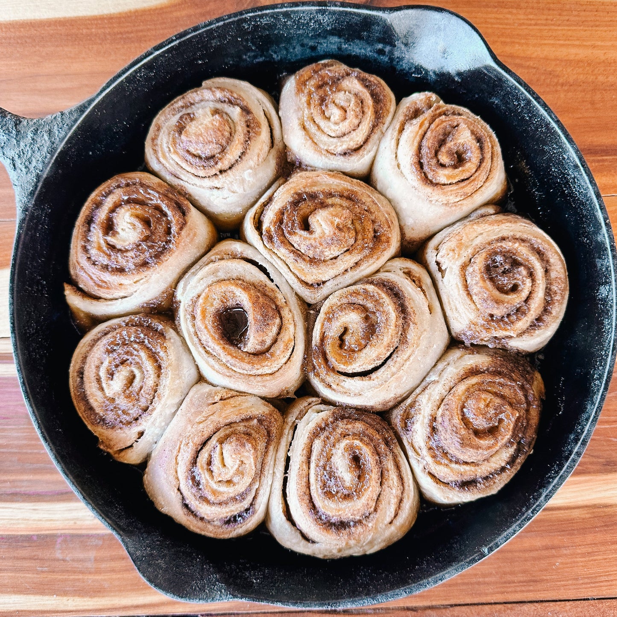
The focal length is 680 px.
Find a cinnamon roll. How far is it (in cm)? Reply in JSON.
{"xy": [339, 483], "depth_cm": 34.1}
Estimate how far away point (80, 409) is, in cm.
35.5
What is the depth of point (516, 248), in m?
0.348
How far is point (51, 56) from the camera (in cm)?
43.8
